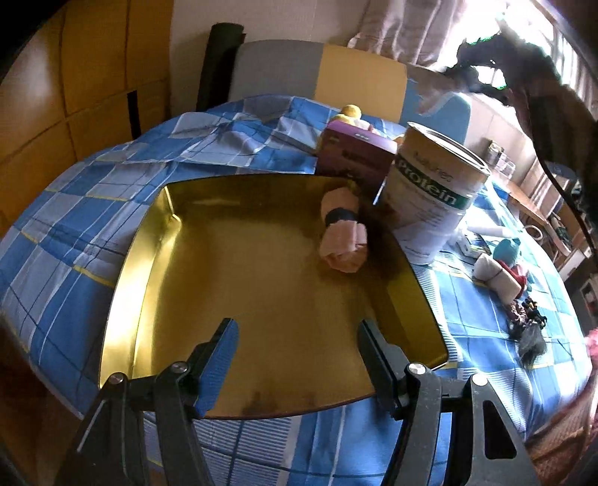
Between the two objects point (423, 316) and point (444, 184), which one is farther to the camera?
point (444, 184)

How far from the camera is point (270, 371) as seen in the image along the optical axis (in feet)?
0.588

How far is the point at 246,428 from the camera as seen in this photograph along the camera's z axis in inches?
5.66

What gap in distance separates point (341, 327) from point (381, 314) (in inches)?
1.90

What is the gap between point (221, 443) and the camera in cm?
13.1

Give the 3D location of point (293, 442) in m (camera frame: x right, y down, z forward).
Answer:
(-0.003, 0.143, 0.140)

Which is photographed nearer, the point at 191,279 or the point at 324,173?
the point at 191,279

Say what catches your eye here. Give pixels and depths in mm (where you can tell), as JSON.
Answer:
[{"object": "gold tray", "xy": [157, 262], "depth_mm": 239}, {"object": "blue checked cover", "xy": [93, 209]}, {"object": "purple box", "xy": [355, 153], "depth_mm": 282}, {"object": "protein tin", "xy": [434, 187], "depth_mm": 213}]

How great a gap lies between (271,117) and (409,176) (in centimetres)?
52.5

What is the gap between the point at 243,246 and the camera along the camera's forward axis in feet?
0.877

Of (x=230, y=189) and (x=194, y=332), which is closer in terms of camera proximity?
(x=194, y=332)

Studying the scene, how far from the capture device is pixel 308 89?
748 millimetres

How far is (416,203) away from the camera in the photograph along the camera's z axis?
0.239 metres

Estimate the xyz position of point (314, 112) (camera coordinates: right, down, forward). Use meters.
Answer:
(0.054, -0.458, 0.602)

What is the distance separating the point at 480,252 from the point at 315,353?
0.351 m

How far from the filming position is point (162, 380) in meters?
0.063

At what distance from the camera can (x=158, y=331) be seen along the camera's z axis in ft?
0.612

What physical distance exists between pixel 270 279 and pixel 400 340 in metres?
0.151
